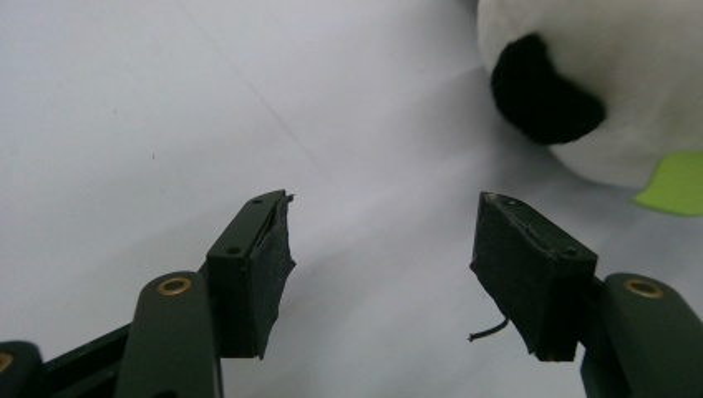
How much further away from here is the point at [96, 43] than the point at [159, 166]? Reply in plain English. Around 24 mm, I think.
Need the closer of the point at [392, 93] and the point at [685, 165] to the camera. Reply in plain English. The point at [685, 165], by the look of it.
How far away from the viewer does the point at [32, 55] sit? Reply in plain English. 158 mm, roughly.
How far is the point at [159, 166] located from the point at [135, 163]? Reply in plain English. They're about 9 mm apart.
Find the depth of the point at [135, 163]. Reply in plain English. About 142 mm.
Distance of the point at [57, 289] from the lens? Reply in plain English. Roughly 116 mm from the viewpoint.
